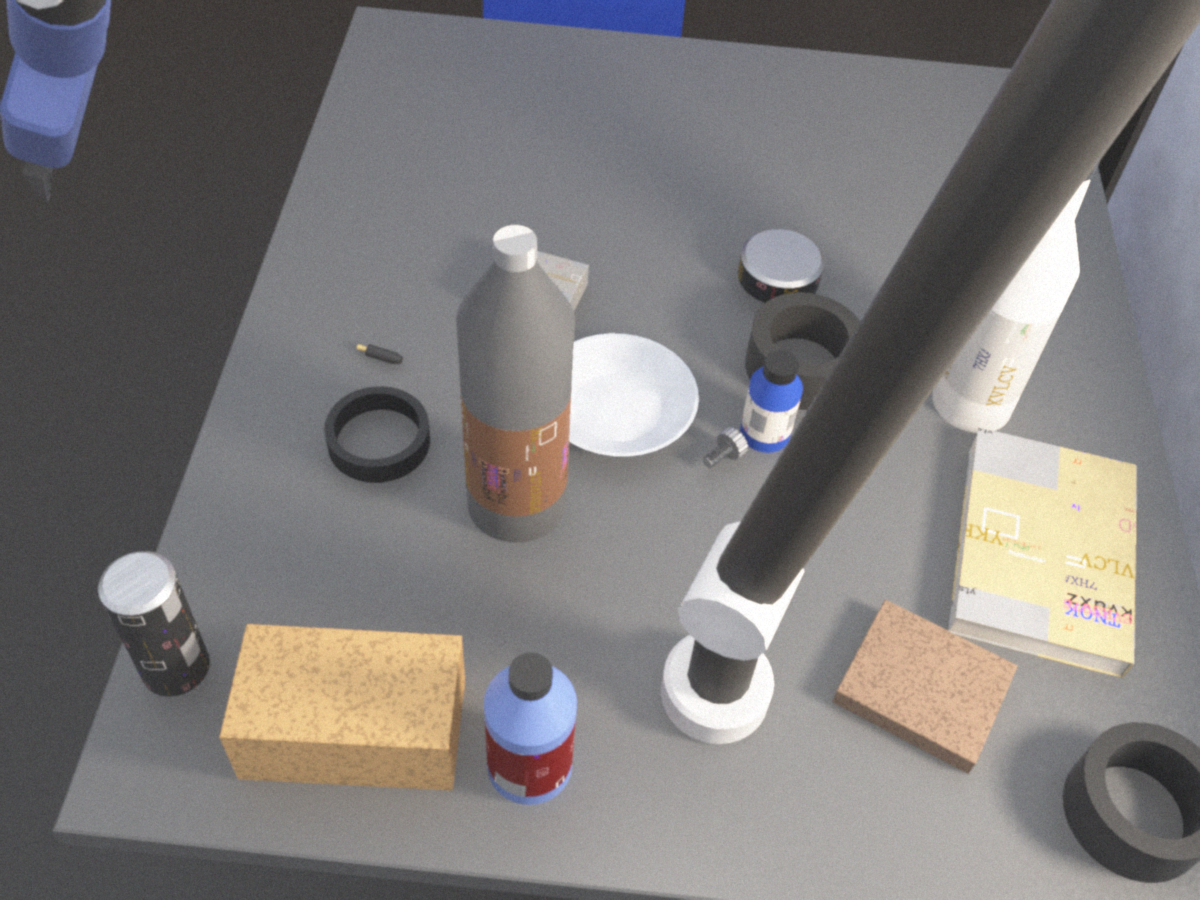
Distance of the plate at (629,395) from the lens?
1.188 m
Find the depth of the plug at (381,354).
1.195 m
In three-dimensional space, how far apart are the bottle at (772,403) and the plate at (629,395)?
0.150 m
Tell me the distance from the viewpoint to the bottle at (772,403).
1.104 m
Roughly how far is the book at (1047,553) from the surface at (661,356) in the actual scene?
0.391 m
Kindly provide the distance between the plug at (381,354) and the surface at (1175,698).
0.759 m
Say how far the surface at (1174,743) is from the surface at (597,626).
0.451 m
